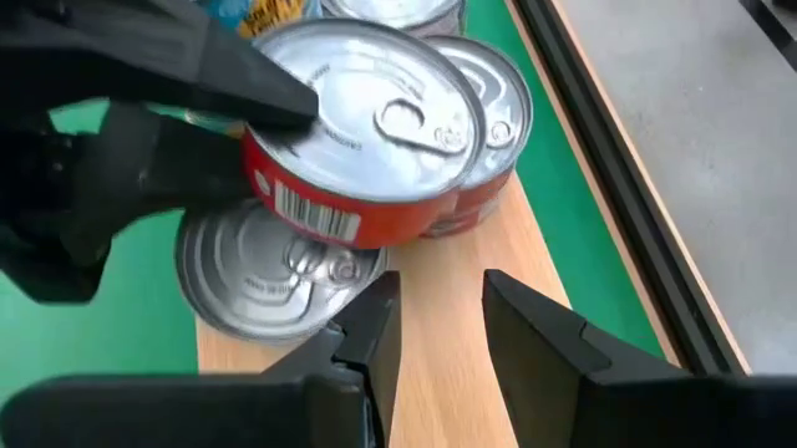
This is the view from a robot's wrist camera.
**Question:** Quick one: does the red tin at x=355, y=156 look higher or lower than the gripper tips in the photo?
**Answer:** higher

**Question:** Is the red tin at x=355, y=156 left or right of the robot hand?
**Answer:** left

